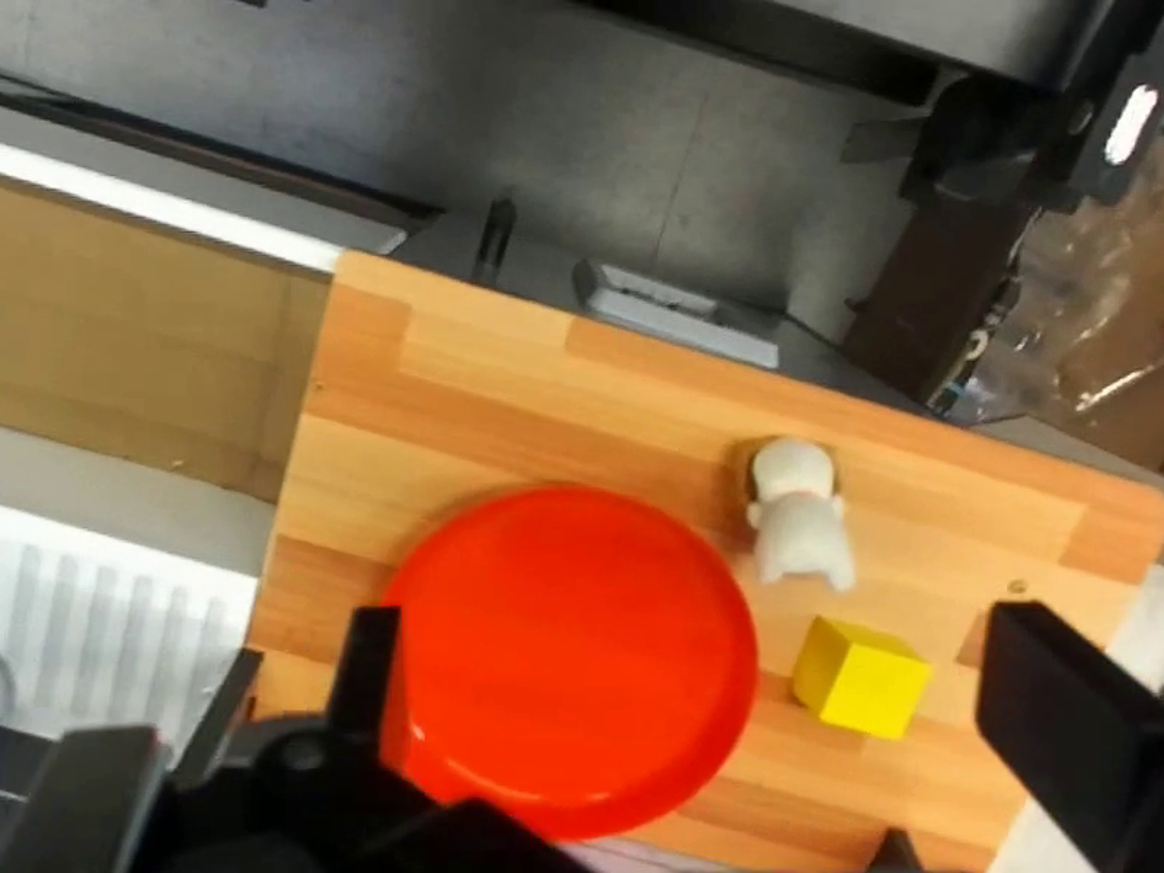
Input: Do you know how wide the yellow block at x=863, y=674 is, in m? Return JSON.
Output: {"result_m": 0.056}
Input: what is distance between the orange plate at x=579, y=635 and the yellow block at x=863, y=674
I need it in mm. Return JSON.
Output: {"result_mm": 132}
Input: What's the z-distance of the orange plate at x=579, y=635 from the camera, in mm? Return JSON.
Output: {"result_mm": 516}
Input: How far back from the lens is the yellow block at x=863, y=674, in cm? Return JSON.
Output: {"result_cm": 49.0}
